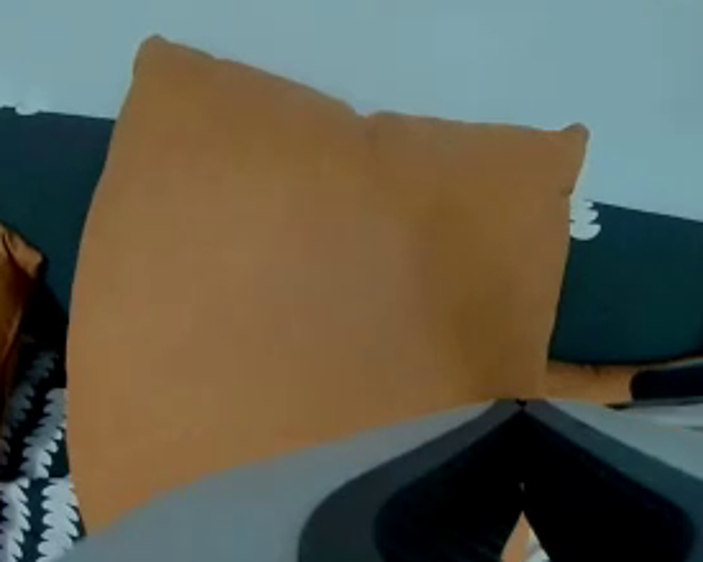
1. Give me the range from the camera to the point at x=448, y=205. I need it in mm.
About 246 millimetres.
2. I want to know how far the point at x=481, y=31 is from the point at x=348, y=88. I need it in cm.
About 13.2 centimetres.
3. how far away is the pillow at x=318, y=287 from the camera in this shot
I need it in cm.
About 25.2 centimetres.
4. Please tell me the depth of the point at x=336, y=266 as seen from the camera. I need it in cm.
About 25.1 centimetres.
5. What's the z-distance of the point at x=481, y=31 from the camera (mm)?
About 277 millimetres.
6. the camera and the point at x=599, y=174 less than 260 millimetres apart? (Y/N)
N.
